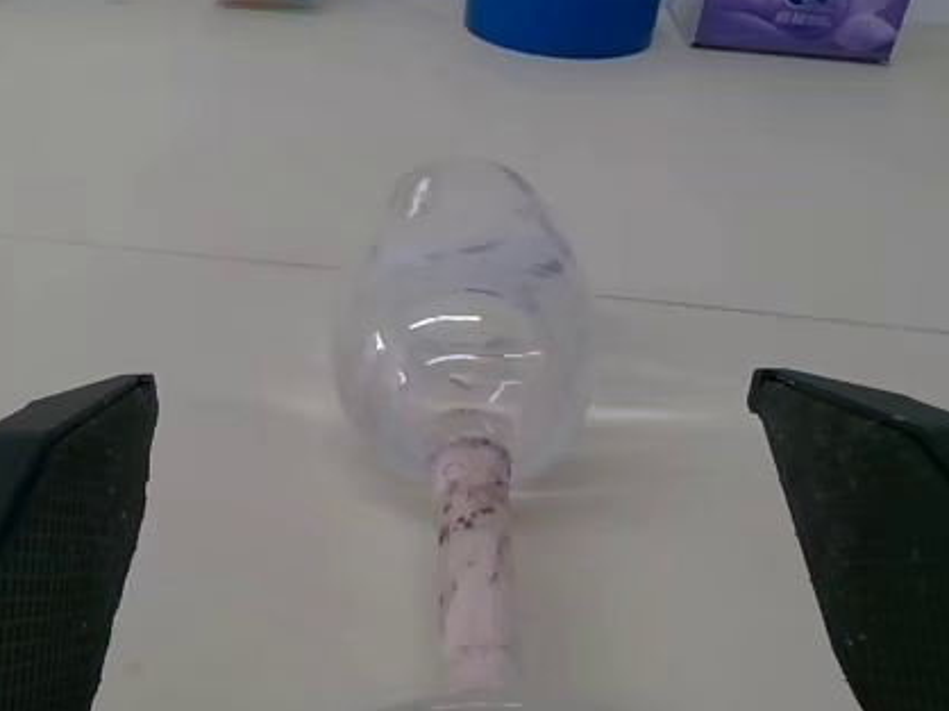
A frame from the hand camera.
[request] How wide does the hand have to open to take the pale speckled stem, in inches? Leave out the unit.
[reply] 0.5
